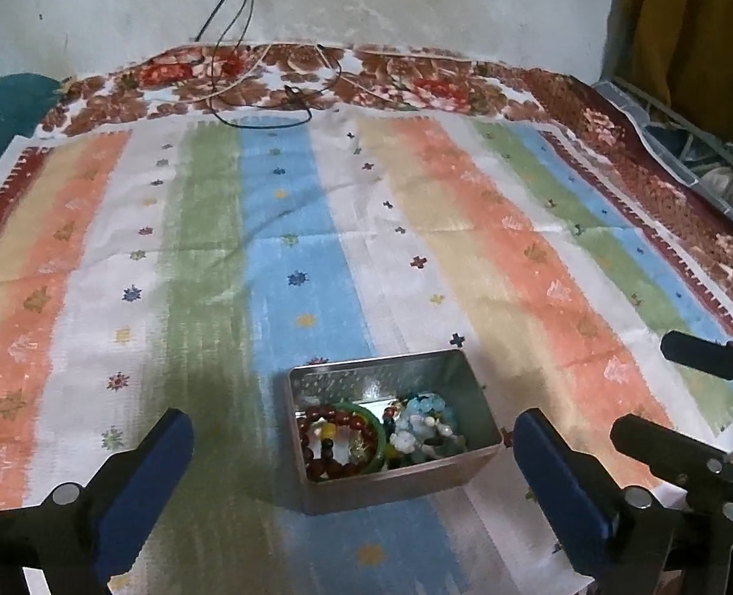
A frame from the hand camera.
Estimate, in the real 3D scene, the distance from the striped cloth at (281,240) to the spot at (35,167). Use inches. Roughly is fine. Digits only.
22
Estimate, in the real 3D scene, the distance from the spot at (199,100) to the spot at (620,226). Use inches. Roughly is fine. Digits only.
35
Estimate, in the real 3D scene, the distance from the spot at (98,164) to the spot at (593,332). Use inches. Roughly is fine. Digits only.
31
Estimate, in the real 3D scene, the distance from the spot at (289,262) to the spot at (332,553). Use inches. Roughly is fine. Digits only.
12
